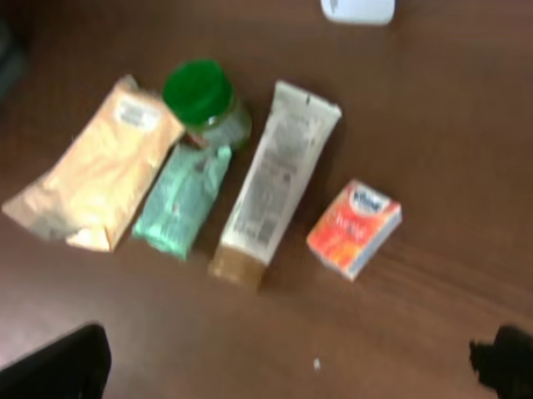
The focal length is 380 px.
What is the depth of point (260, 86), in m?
0.459
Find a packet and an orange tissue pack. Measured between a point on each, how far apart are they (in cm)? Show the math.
Packet: at (74, 208), depth ~ 44.6 cm
Orange tissue pack: at (361, 218), depth ~ 32.8 cm
Difference across the image ~ 32.0 cm
Depth difference = 44.6 - 32.8 = 11.8 cm
Straight-line distance = sqrt(difference across the image**2 + depth difference**2) = sqrt(32.0**2 + 11.8**2) = 34.1 cm
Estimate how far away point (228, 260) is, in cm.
32.2
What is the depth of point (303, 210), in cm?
37.5
